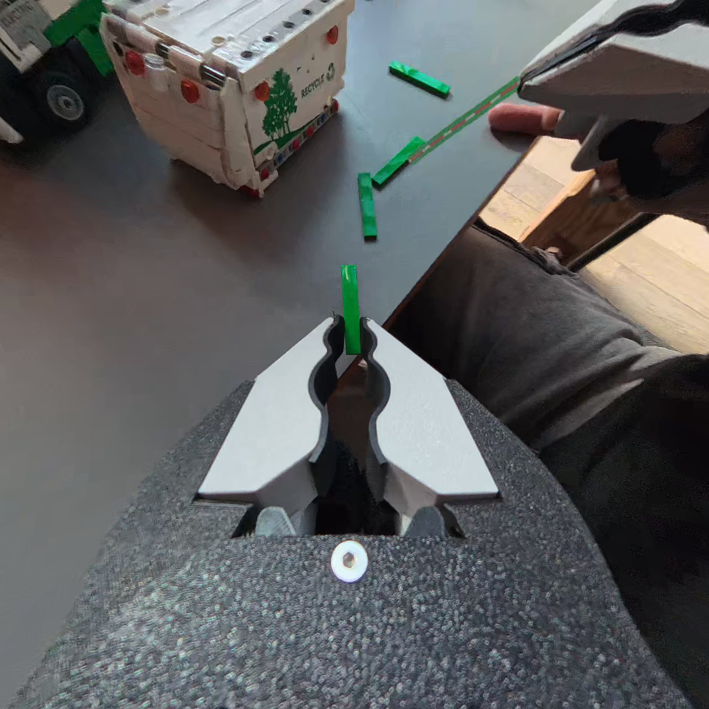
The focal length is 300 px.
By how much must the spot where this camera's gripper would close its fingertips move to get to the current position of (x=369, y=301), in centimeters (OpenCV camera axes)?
(0.9, -1.7, 2.1)

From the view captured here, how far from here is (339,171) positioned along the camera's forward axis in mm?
197

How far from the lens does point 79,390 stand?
155mm

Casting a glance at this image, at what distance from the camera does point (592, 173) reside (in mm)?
693

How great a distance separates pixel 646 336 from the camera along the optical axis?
0.304 m

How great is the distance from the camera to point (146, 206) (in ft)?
0.610

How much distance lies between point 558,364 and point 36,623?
0.380 metres

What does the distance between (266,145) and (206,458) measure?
6.76 inches

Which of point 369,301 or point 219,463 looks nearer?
point 219,463

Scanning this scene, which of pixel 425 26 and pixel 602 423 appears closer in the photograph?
pixel 602 423

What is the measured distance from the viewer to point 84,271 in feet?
0.568

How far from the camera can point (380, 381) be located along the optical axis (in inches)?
3.96

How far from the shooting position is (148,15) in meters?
0.138

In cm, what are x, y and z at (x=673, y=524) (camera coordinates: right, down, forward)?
(16.1, 8.6, 15.0)

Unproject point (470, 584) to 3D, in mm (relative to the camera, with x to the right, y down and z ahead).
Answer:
(18, 36, 47)

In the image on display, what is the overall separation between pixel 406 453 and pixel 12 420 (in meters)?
0.201

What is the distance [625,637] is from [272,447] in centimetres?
7.1

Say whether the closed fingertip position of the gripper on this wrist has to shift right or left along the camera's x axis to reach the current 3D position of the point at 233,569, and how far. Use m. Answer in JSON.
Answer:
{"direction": "left", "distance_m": 0.020}

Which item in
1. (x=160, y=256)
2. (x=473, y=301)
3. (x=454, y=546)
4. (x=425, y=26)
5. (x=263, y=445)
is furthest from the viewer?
(x=473, y=301)

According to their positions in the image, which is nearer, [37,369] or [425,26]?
[37,369]

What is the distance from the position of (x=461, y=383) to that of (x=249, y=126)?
0.958ft

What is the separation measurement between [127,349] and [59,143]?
0.158 meters

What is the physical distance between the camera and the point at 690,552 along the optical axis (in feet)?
0.457

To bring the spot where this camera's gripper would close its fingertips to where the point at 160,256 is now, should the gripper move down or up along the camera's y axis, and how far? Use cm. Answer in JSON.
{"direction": "up", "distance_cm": 4.4}

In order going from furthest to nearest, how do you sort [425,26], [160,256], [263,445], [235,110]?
[425,26], [160,256], [235,110], [263,445]

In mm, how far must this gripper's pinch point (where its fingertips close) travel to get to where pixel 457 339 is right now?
213

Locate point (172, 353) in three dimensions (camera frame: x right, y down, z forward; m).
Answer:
(-0.099, -0.001, 0.162)
